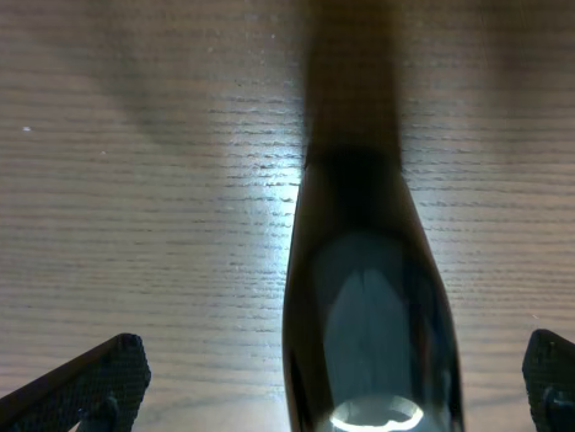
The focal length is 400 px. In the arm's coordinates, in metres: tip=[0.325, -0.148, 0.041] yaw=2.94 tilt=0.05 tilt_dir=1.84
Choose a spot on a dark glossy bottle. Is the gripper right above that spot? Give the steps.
Dark glossy bottle: at (367, 329)
Going straight down, the gripper lands at: (321, 236)
Error right in the image ~ 0.007 m
Error up in the image ~ 0.026 m (measured in the arm's xy plane; from this camera angle, the point appears below the landing spot)
Image right, in the arm's axes = (cos(yaw), sin(yaw)) = (cos(2.94), sin(2.94)) = (-0.980, 0.200)
Image up, in the arm's axes = (-sin(yaw), cos(yaw)) = (-0.200, -0.980)
Move = error right * image right + error up * image up = 0.007 * (-0.980, 0.200) + 0.026 * (-0.200, -0.980) = (-0.012, -0.024) m
Goal = tip + move = (0.325, -0.148) + (-0.012, -0.024) = (0.313, -0.172) m
Distance to move = sqrt((-0.012)**2 + (-0.024)**2) = 0.027 m
Lined up (within 0.02 m)? 0.027 >= 0.02, so no
